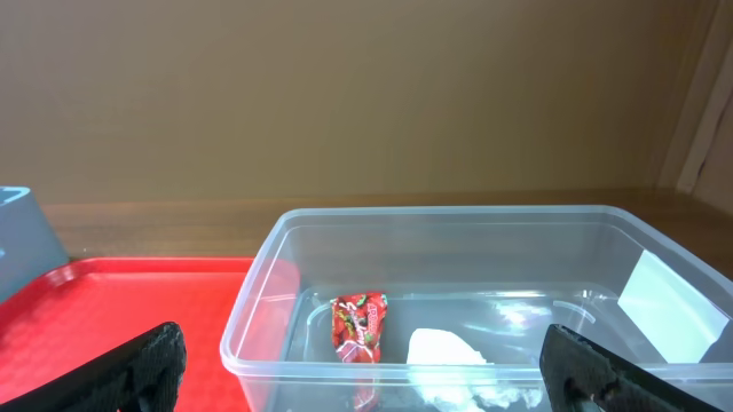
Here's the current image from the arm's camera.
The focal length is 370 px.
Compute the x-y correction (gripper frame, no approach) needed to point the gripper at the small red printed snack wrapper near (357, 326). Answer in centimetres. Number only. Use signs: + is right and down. -0.6, 16.8
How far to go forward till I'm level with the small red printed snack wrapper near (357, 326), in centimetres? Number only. 18.7
